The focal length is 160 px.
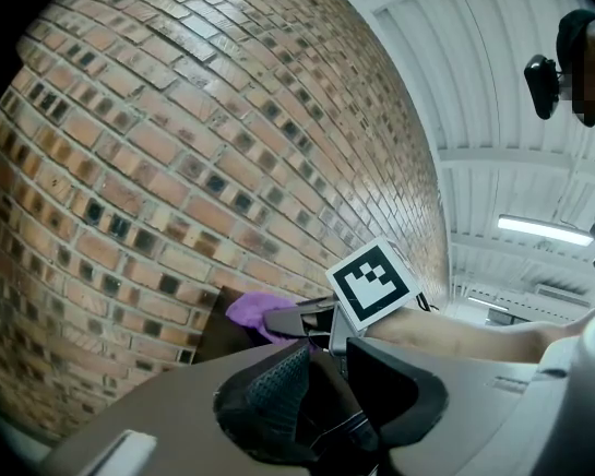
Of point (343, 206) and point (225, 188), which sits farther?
point (343, 206)

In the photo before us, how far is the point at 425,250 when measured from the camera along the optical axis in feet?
3.886

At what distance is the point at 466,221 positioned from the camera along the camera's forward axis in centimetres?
176.3

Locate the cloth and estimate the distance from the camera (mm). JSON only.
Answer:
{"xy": [254, 309], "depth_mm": 226}

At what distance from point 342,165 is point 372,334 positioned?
0.542 m

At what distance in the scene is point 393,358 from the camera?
0.060 metres

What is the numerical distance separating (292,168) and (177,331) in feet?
1.686

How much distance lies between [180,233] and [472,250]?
13.020 feet

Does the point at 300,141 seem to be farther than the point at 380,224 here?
No

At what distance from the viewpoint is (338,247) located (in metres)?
0.585

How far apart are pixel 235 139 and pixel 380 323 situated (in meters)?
0.449

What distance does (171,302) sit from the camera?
32.7 cm

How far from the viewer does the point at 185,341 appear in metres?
0.343

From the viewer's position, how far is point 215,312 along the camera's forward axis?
1.109 feet

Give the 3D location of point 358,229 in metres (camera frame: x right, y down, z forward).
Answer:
(0.243, -0.035, 0.630)

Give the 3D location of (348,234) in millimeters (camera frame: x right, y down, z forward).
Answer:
(193, -16, 603)

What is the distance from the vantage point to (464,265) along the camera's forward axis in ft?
8.677

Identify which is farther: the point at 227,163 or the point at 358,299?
the point at 227,163
